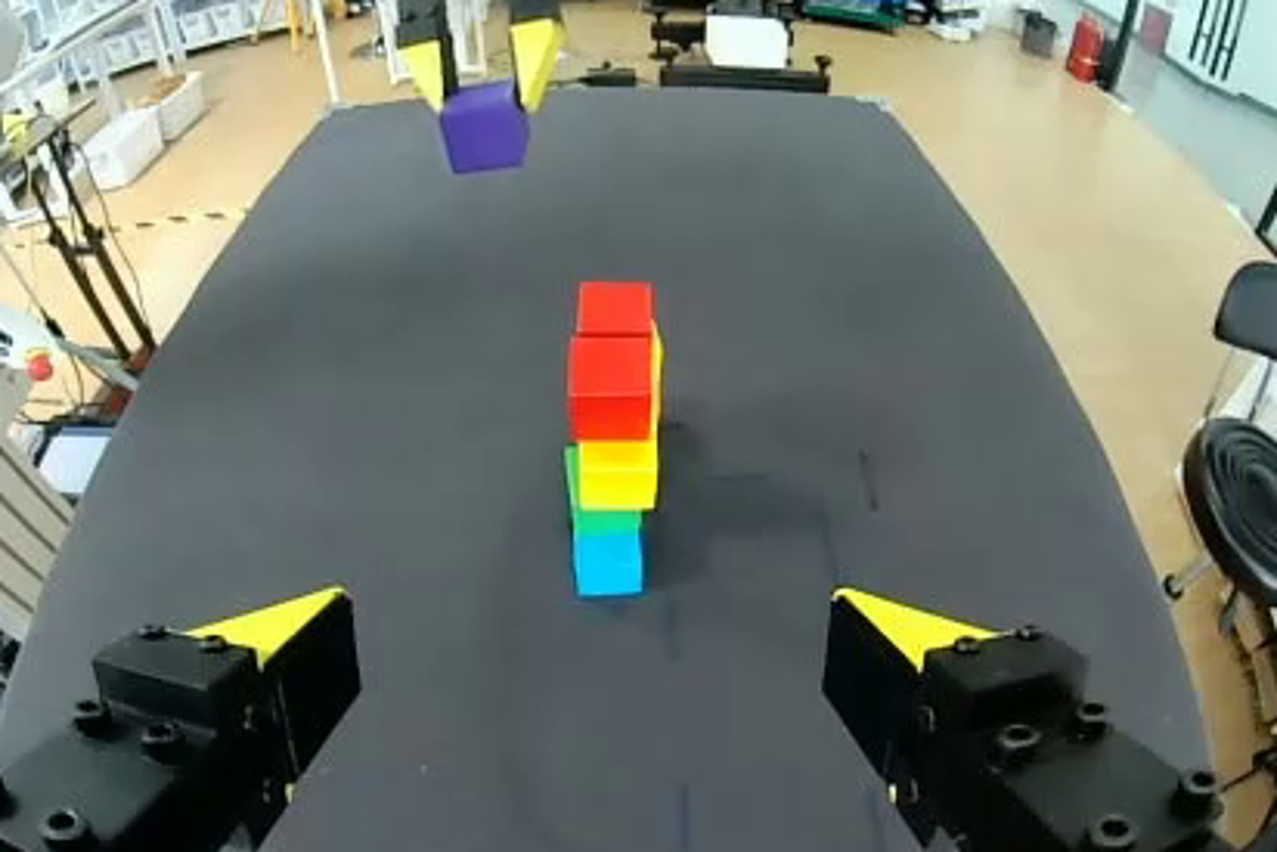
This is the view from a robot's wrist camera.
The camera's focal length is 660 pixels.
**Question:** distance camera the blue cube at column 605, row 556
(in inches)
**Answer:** 11.4in.

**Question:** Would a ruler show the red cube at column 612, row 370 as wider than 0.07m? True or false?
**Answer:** false

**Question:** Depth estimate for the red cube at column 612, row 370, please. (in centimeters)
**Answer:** I'd estimate 24.2cm.

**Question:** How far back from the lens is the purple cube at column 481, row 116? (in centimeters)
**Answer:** Approximately 25.0cm.

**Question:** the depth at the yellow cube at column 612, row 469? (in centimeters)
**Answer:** Estimated at 25.4cm.

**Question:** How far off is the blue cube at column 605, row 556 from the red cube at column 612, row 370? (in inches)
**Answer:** About 3.8in apart.

